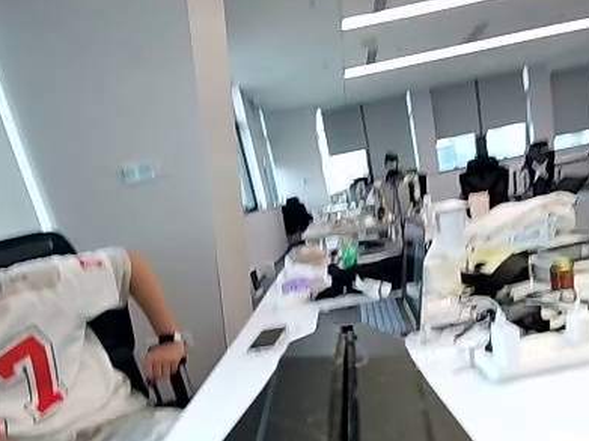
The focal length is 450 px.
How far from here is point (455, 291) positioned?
1202mm

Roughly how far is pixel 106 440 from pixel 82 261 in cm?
49.2

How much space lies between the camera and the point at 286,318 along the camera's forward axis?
50.02 inches

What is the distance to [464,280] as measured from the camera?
1.247 metres

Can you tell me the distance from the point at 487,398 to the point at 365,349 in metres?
0.633

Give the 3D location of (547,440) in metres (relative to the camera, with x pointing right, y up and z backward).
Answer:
(0.300, -0.257, -0.479)

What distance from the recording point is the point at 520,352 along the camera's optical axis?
0.670 m

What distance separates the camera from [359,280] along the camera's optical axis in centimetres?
137.3

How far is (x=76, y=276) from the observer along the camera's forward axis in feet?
4.227

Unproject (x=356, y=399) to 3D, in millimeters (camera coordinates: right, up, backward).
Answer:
(9, -27, -66)

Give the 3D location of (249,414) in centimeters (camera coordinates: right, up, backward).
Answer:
(-0.7, -2.9, -6.6)

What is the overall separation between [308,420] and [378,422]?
0.010 m

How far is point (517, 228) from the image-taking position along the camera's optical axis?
62.22 inches

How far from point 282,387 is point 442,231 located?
1668 mm

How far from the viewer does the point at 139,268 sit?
1.397 meters

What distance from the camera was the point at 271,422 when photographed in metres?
0.064

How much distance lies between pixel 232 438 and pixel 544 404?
2.100 ft
